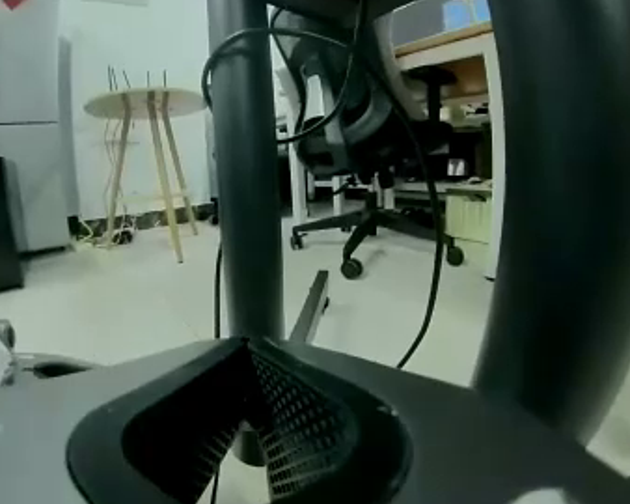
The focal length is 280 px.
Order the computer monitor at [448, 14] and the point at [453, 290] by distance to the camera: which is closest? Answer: The point at [453, 290].
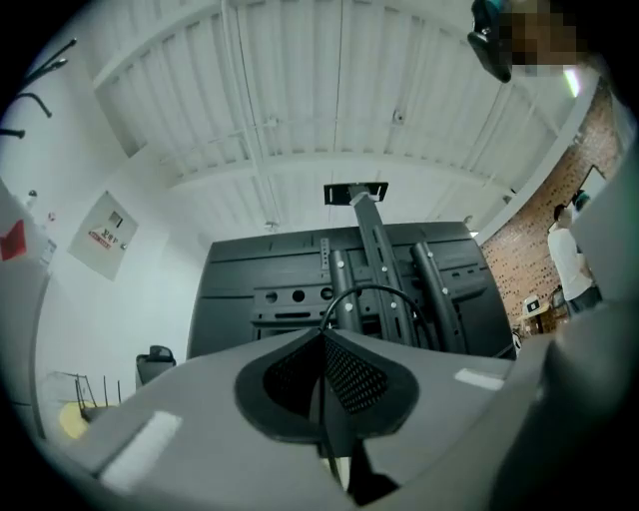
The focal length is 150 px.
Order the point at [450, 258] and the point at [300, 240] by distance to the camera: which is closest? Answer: The point at [450, 258].
